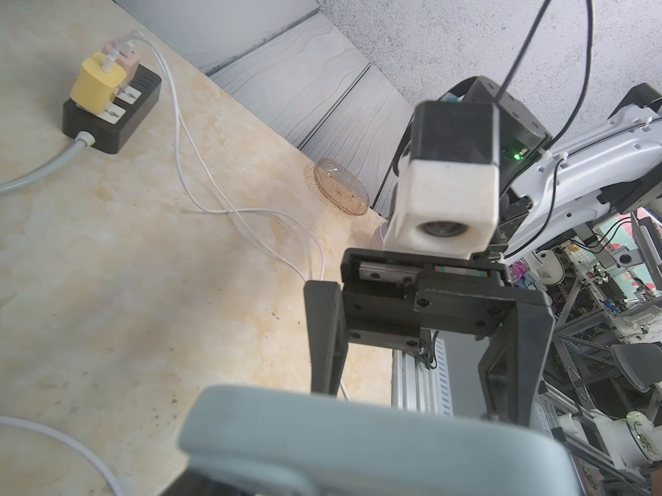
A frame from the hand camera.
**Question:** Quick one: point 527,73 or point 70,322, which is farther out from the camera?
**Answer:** point 527,73

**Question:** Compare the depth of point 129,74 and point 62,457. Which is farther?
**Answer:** point 129,74

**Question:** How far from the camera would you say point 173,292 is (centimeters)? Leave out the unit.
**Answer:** 30.8

